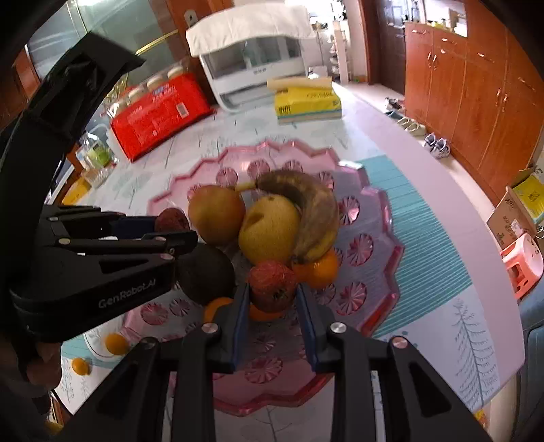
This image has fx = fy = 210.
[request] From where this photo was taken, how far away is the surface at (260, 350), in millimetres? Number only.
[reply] 147
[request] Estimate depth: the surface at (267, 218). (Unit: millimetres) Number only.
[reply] 179
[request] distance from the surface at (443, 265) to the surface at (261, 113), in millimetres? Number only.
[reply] 476
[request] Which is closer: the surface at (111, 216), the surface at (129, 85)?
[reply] surface at (111, 216)
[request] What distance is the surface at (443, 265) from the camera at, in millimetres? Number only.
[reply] 168
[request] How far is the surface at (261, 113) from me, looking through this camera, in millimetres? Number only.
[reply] 443
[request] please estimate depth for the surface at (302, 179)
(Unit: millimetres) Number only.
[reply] 192
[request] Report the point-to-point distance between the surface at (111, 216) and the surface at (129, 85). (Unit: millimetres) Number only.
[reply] 710
